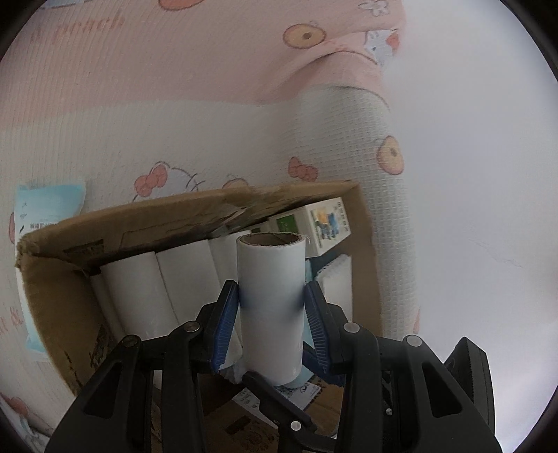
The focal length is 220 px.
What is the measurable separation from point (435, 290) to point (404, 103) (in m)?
0.367

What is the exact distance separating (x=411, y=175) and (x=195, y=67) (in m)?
0.414

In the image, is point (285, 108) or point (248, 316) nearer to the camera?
point (248, 316)

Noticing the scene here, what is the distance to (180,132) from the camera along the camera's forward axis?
275 millimetres

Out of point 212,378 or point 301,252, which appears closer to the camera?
point 301,252

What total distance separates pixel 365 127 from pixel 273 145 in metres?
0.168

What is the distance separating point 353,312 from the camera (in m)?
0.270

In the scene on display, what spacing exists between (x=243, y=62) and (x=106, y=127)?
23.6 centimetres

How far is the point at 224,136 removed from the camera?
0.321 meters

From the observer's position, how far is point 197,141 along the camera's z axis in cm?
29.4

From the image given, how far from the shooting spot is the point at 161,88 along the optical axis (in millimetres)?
240

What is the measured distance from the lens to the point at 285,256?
0.337 ft

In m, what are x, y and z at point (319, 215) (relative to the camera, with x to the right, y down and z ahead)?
(0.041, -0.015, 0.189)

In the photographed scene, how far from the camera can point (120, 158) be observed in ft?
0.710

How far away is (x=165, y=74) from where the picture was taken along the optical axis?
0.226m

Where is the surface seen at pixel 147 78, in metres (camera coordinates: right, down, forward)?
(-0.187, -0.230, 0.215)

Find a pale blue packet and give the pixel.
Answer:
(49, 206)
